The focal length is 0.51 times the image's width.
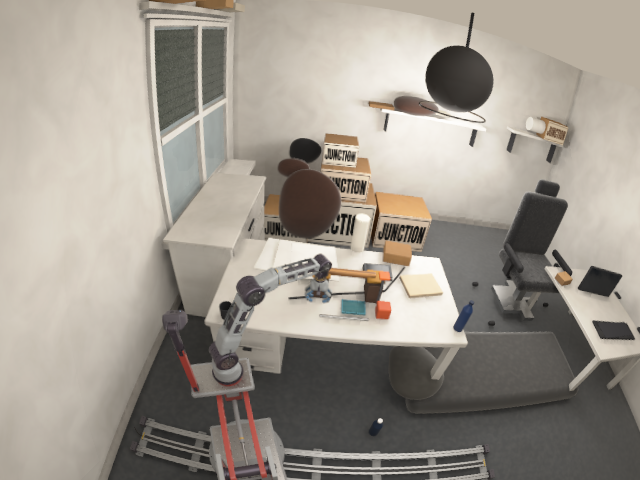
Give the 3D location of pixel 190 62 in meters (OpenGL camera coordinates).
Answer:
(-1.142, 1.566, -2.431)

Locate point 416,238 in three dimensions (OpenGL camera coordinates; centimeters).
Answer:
(118.2, 1.8, -388.1)

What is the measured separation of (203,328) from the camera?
273.9 cm

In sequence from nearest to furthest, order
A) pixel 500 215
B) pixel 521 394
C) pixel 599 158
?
1. pixel 521 394
2. pixel 599 158
3. pixel 500 215

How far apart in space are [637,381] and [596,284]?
1.235 m

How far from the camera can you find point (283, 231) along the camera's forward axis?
3.815 metres

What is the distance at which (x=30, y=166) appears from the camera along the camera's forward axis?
3.319 feet

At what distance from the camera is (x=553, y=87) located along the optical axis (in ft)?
11.087

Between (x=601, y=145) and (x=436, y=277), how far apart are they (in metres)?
3.110

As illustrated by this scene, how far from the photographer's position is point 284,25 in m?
3.312

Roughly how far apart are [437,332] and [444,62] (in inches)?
82.00

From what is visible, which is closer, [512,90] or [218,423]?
[218,423]

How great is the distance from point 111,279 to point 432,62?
294.3 centimetres

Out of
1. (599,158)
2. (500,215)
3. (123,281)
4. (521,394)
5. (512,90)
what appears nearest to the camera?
(123,281)

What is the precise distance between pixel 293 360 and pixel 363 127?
9.691 feet

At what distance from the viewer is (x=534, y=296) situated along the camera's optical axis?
3.006m

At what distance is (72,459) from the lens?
1.200 m

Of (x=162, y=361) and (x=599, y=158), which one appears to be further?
(x=599, y=158)

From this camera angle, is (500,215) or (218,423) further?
(500,215)

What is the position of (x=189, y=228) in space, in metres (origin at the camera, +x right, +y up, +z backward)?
(-1.046, 0.092, -2.475)

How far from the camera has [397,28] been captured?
325.4 centimetres

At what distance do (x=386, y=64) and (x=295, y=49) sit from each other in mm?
1121

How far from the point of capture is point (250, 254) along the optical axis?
8.137 feet
